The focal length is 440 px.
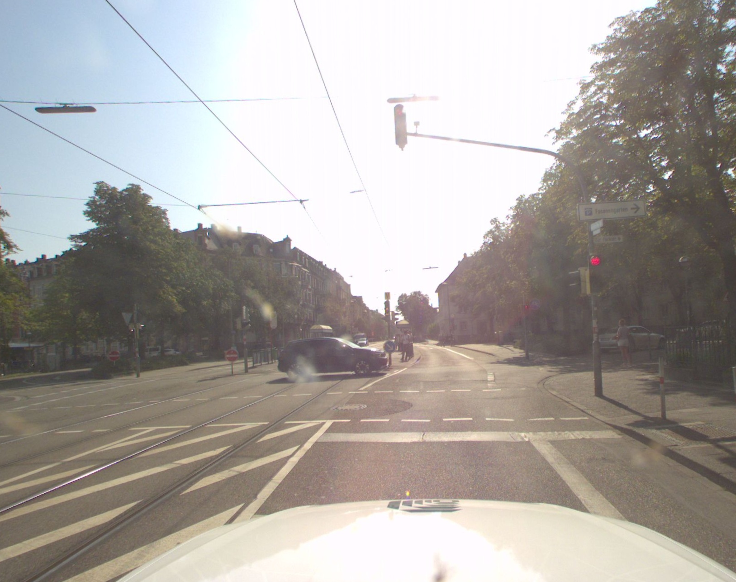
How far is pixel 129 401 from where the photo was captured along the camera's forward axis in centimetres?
1361

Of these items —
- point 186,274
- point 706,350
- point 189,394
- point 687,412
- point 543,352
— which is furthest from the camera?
point 186,274

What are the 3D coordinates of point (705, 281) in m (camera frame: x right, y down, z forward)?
(30.34, -0.95, 36.28)

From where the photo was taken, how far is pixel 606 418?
693 cm

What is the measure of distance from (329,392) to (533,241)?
18.6 meters

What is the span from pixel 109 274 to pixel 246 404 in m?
26.8

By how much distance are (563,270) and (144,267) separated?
2827cm

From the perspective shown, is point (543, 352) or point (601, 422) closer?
point (601, 422)

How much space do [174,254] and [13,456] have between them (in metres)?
29.9

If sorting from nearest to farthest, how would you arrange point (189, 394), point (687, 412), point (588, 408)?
point (687, 412), point (588, 408), point (189, 394)

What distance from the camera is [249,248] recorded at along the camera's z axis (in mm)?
76448

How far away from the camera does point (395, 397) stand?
10.3 meters

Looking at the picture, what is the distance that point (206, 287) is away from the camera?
1530 inches

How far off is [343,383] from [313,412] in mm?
5878

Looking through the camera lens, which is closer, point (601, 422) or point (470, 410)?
point (601, 422)

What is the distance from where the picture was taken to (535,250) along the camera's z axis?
2687cm

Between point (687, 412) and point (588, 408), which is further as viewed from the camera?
point (588, 408)

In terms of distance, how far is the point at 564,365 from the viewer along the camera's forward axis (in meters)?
16.9

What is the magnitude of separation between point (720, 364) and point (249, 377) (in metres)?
17.1

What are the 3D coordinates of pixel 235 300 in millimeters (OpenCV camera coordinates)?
(-12397, 1032, 43985)

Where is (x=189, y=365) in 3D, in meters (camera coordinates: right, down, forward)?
(-13.63, 5.82, 35.60)

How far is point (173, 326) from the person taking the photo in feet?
147

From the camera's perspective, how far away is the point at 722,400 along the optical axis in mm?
6925
